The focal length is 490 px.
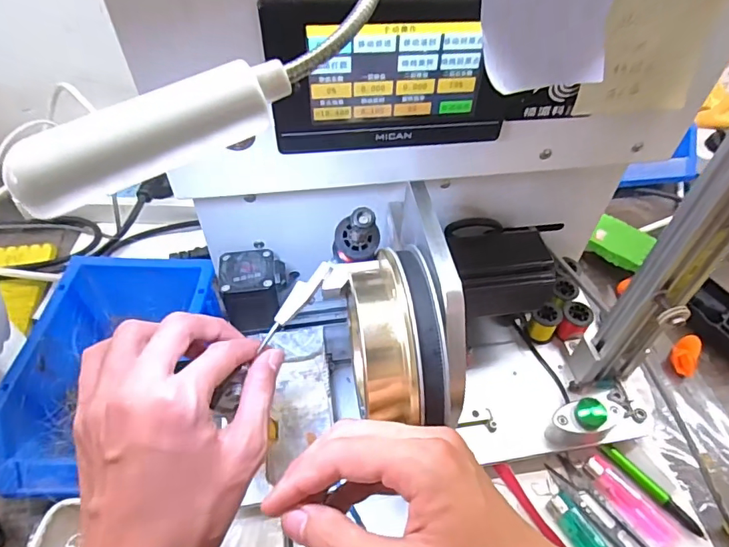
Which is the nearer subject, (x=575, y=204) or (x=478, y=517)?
(x=478, y=517)

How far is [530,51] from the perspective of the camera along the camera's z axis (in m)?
0.255

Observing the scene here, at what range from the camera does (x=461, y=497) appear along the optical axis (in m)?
0.195

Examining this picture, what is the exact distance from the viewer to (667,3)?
0.845 feet

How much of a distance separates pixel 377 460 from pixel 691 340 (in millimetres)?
397

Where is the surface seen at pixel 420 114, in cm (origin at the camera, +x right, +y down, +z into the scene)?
(3.4, -9.4, 28.5)

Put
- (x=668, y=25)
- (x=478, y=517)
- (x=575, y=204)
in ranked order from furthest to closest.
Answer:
(x=575, y=204)
(x=668, y=25)
(x=478, y=517)

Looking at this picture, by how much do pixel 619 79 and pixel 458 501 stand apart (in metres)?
0.254

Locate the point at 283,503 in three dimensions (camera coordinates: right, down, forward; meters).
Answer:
(-0.036, 0.104, 0.225)

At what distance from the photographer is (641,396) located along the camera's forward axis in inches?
16.30

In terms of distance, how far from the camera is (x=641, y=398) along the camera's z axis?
0.413 metres

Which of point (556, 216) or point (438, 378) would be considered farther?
point (556, 216)

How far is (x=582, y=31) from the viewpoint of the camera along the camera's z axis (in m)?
0.254

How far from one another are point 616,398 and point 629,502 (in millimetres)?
81

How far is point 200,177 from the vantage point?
0.306 meters

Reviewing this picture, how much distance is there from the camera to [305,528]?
21.8cm

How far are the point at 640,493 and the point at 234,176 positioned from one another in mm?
387

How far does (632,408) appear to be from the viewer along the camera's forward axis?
1.323 ft

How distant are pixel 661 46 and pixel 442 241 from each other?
0.572 feet

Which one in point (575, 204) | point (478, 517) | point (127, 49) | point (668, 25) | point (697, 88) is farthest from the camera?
point (575, 204)

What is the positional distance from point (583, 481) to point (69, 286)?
0.443 m

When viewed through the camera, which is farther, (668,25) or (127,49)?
(668,25)

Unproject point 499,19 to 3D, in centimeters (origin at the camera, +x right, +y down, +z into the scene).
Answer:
(6.8, -12.8, 24.1)
